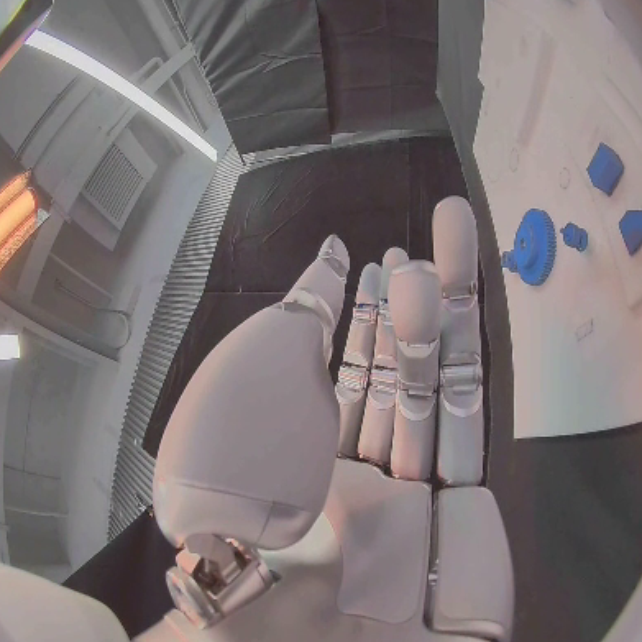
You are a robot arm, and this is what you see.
**depth check: the spot at (115, 342) vs the spot at (160, 345), which is farther
Tell me briefly.**
Probably the spot at (115, 342).

**In terms of distance from the camera, does the spot at (266, 233) exceed the spot at (169, 155)?**
no

**Need depth of the spot at (123, 363) from the camera. Roughly is fine. Tell me briefly.**
Roughly 51 inches from the viewpoint.

**Depth reading at the spot at (156, 389)? Roughly is fine. Tell me briefly.**
42 inches.

**Using depth, how far is the spot at (123, 363) from the spot at (115, 342)? Roughly is fine. Tell me briefly.**
10 inches

**Compute the depth of the spot at (399, 100) in camera coordinates. Roughly is fine. Tell me briefly.**
Close to 34 inches.

